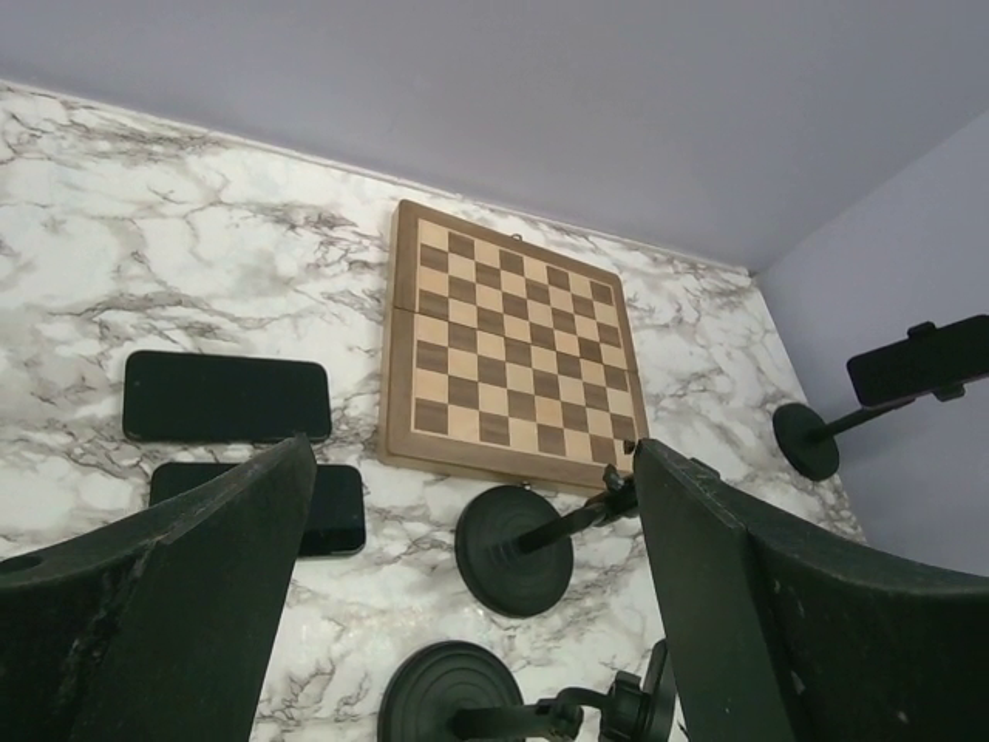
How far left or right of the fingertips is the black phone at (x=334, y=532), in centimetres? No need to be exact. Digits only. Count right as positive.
-12
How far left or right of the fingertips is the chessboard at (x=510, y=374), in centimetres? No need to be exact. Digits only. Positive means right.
2
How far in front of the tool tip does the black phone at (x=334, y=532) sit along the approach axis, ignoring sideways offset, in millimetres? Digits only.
120
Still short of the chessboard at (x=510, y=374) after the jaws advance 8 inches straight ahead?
yes
